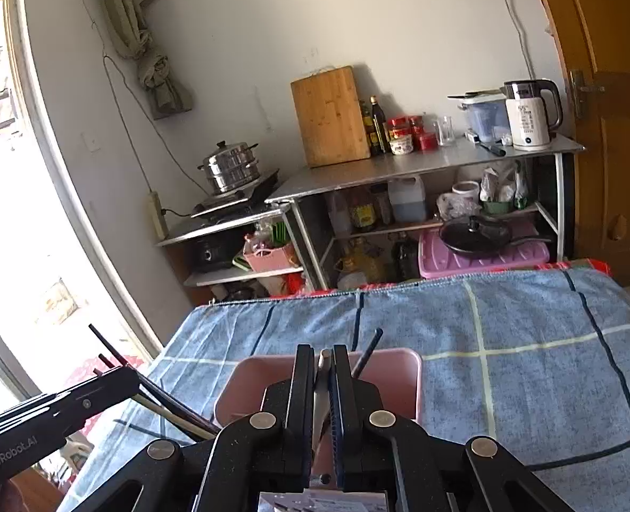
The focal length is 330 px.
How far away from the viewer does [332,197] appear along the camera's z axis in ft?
4.91

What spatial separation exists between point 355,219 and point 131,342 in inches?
50.97

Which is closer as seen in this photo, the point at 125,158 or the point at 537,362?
the point at 537,362

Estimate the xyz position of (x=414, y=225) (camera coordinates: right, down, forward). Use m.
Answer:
(0.446, -0.140, 1.421)

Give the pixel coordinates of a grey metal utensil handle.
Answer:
[323, 395]

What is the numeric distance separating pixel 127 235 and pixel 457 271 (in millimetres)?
1411

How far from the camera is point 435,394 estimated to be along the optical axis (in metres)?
0.32

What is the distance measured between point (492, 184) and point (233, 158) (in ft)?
3.70

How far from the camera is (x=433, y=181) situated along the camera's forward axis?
4.680 ft

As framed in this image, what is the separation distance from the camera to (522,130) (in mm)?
868

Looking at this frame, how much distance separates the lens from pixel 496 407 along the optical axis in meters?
0.27

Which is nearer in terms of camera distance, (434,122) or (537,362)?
(537,362)

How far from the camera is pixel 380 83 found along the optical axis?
1.32 m

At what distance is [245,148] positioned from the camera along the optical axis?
1394mm

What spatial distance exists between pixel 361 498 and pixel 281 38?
1689mm

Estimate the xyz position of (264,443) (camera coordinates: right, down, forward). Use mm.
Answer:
(-12, 46, 70)

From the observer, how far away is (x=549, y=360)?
0.29 m
